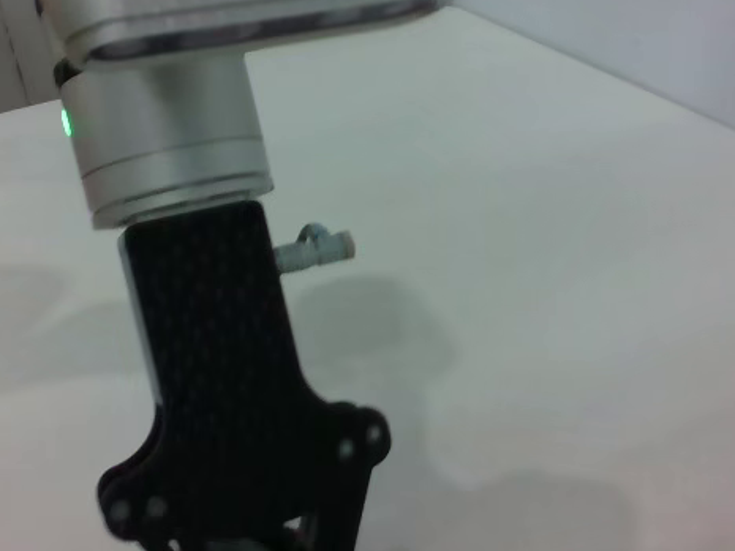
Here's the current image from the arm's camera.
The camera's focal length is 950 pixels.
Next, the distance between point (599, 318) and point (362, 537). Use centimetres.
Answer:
17.7 centimetres
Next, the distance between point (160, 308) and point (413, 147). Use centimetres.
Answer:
40.8 centimetres
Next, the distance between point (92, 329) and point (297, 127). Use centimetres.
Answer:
24.7 centimetres
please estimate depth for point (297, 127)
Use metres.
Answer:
0.677 metres
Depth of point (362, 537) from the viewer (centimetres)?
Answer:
36.8 centimetres
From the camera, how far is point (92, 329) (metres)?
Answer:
0.491 metres
